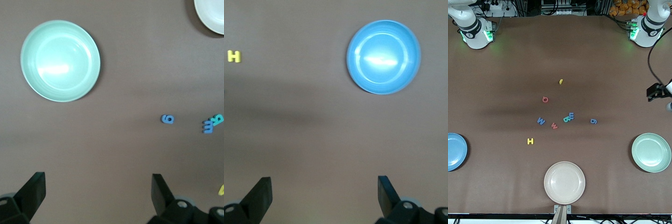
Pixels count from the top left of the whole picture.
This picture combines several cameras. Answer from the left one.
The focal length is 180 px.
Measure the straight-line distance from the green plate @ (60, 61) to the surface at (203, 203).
Around 61.2 cm.
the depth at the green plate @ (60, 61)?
Around 47.6 cm.
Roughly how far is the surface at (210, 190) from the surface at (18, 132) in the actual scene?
Around 61.0 cm.
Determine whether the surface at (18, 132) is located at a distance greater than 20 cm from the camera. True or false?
True.
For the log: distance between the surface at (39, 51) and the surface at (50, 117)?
Around 17.8 cm.
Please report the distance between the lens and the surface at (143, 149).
Around 53.4 cm.
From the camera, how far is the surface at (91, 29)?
Around 46.9 cm.
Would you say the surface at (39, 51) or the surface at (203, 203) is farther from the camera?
The surface at (203, 203).
